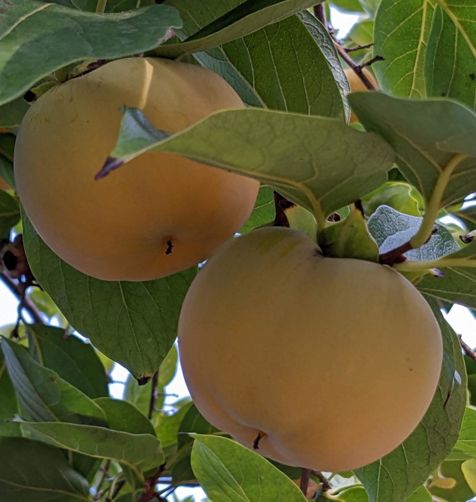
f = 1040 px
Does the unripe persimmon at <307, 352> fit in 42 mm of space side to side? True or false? False
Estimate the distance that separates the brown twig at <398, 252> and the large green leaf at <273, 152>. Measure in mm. The distance separating the brown twig at <398, 252> and the large green leaf at <273, 152> is roughly 64 mm.
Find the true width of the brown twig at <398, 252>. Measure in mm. Side to side, the width of the brown twig at <398, 252> is about 5 mm.
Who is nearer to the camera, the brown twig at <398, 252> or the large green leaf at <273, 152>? Of the brown twig at <398, 252> and the large green leaf at <273, 152>, the camera is closer to the large green leaf.
